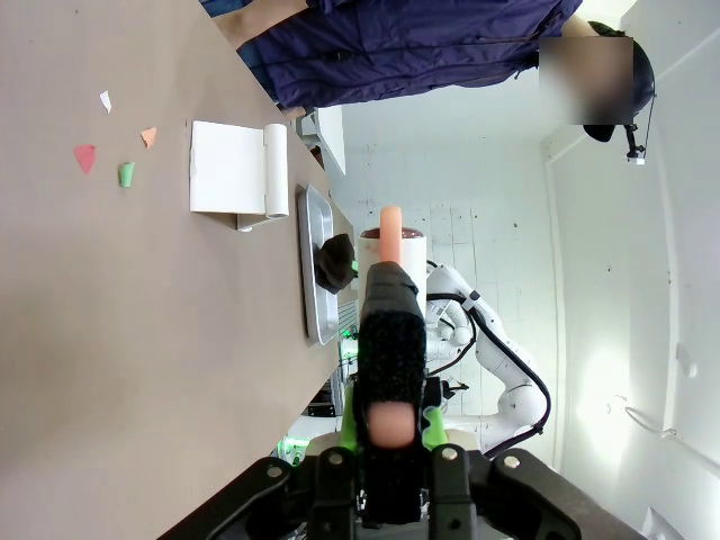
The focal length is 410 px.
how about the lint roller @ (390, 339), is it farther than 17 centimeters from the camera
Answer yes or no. no
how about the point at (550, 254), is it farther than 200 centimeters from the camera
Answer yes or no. yes
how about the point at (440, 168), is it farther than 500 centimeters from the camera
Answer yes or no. no
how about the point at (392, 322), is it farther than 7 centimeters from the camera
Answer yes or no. yes
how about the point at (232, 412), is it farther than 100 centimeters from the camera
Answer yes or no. no
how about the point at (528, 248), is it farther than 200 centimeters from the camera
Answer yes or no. yes
